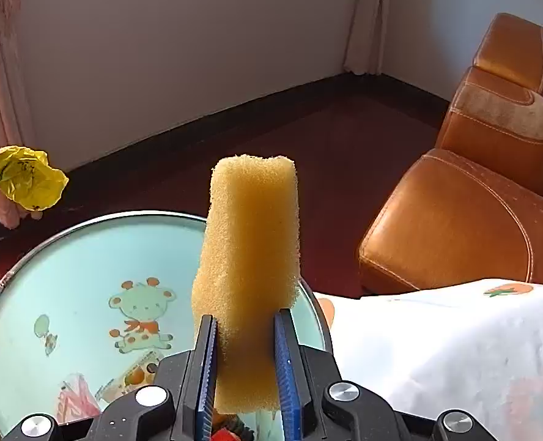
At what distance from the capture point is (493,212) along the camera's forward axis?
0.77 meters

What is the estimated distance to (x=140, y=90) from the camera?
1227mm

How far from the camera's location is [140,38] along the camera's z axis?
110.8cm

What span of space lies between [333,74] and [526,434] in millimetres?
2379

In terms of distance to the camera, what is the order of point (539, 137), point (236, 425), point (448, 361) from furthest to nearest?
point (539, 137), point (236, 425), point (448, 361)

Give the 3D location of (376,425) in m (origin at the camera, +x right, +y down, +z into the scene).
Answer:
(0.022, 0.041, 0.066)

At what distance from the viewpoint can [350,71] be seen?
7.672 feet

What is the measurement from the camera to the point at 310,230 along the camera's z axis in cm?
127.3

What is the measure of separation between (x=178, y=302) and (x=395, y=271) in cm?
51.3

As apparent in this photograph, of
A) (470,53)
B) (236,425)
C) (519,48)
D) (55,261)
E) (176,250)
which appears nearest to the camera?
(55,261)

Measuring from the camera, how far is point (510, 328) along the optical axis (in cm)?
22.3

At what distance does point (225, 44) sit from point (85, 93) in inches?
25.41

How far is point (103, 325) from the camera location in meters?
0.32

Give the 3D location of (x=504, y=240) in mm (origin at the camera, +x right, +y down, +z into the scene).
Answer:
(510, 40, 710)

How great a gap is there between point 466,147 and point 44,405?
1106 millimetres

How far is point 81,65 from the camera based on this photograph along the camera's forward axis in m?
0.98

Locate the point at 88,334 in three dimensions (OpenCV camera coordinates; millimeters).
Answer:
(-165, 104, 305)

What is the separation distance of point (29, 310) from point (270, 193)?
215 mm

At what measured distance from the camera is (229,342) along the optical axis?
11.5 centimetres

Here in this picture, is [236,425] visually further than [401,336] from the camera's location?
Yes

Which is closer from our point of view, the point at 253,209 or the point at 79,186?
the point at 253,209

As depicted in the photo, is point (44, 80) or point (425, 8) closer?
point (44, 80)

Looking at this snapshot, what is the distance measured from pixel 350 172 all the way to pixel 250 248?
154.1 centimetres
